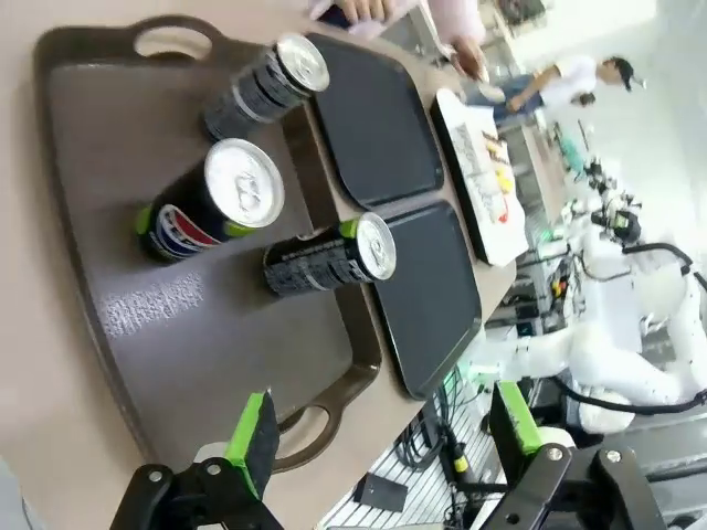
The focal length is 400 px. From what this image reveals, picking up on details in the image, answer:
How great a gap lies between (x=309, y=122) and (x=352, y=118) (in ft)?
0.44

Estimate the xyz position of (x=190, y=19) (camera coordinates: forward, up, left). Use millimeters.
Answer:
(297, 232, 150)

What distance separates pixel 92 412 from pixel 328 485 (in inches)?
9.85

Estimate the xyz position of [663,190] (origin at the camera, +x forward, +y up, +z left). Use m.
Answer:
(3.208, 0.828, -3.208)

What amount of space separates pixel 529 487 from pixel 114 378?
26.6 centimetres

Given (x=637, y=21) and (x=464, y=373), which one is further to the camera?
(x=637, y=21)

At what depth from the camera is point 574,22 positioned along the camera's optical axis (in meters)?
2.89

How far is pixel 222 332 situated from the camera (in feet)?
1.04

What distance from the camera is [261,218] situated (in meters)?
0.22

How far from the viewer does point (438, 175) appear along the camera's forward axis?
72.7cm

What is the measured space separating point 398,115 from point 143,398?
1.894 ft

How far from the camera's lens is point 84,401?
217mm

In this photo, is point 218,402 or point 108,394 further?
point 218,402

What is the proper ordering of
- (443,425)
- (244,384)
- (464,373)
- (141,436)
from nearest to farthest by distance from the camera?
(141,436), (244,384), (443,425), (464,373)

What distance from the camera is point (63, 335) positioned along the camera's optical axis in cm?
21.5

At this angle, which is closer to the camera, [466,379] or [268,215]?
[268,215]

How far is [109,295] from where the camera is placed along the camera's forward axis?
24.8 cm

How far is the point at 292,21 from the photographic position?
1.535 ft

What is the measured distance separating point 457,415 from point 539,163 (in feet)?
6.99

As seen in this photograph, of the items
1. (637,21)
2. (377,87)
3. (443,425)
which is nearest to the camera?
(377,87)

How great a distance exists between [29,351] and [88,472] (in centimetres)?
9.1

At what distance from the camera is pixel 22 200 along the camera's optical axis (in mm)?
202

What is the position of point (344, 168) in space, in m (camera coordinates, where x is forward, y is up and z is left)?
(0.497, 0.129, 0.012)
